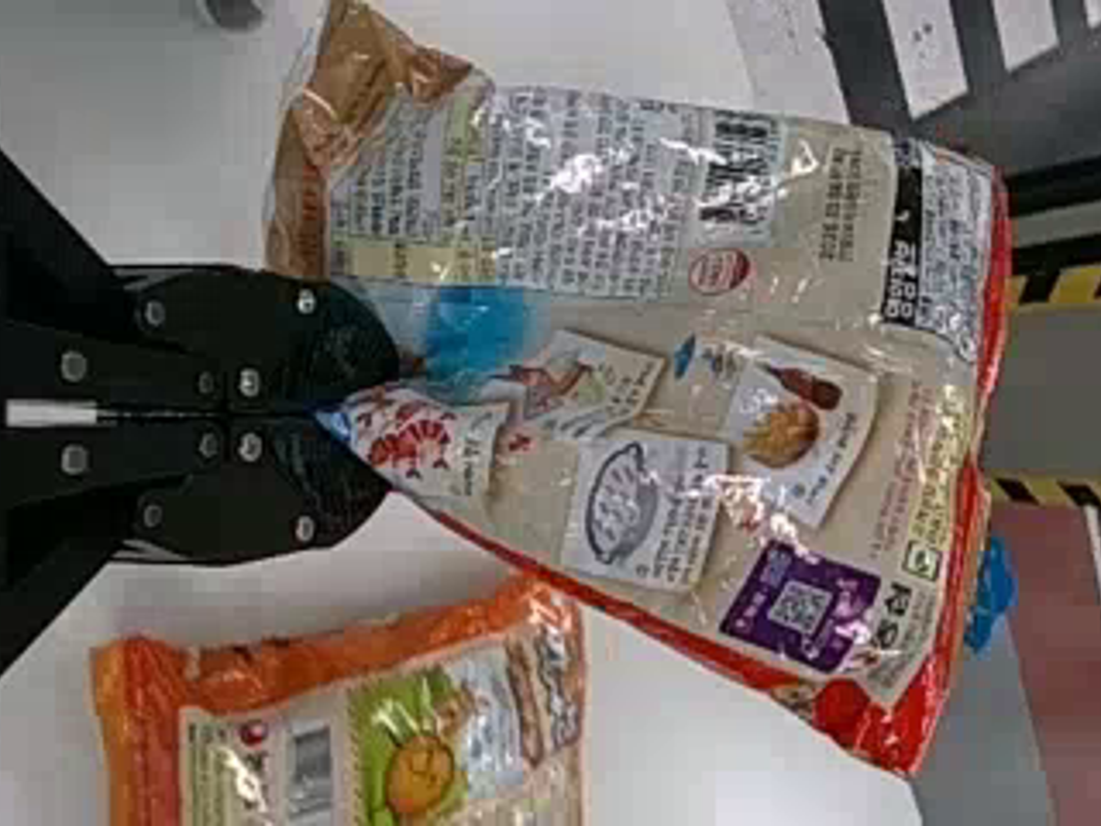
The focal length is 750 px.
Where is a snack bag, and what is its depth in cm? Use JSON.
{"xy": [404, 721], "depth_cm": 32.0}
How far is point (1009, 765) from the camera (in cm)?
254.0
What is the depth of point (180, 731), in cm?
28.1
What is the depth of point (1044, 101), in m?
2.767
